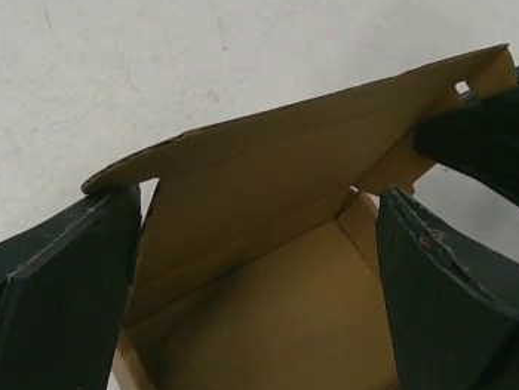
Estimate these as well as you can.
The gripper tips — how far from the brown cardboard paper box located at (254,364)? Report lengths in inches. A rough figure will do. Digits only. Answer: 5
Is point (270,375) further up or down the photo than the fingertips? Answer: down
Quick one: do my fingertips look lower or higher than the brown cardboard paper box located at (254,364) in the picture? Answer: higher
